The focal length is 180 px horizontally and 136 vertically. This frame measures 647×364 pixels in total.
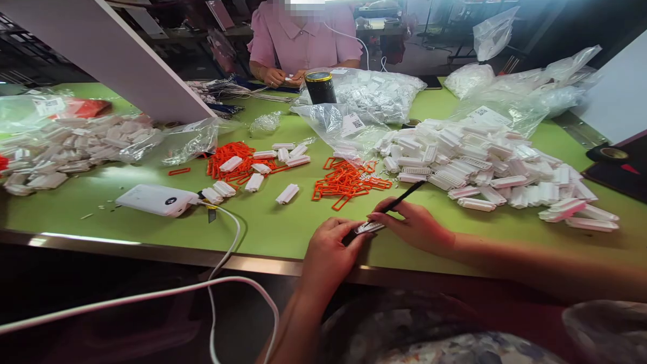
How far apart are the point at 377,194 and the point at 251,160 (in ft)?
1.10

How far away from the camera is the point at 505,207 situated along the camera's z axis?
27.1 centimetres

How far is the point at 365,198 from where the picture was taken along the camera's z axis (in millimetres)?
346

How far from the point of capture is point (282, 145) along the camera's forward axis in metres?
0.48

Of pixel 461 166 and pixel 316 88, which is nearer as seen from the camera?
pixel 461 166

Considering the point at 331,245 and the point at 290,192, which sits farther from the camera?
the point at 290,192

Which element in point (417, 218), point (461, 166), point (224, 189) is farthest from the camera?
point (224, 189)

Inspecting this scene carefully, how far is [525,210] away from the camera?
25.9 cm

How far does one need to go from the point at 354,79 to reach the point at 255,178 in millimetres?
509

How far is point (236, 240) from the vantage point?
1.110 ft

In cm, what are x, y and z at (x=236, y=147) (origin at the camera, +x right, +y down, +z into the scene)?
(-23.0, -12.5, 52.1)

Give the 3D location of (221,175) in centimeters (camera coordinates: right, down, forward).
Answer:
(-23.6, -2.3, 46.7)

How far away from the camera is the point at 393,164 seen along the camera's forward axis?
0.36 meters

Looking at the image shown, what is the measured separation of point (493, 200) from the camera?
0.27m

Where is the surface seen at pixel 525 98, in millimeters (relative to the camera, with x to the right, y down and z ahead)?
(555, -306, 388)

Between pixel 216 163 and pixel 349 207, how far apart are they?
367 millimetres

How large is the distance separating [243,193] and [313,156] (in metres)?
0.19

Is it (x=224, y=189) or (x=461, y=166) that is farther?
(x=224, y=189)

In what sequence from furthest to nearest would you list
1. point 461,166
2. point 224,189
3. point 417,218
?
point 224,189
point 461,166
point 417,218

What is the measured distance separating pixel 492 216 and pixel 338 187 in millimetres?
291

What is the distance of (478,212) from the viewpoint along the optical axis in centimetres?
27.8

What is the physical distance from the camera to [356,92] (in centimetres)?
47.5

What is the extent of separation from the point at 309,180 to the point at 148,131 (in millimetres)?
583
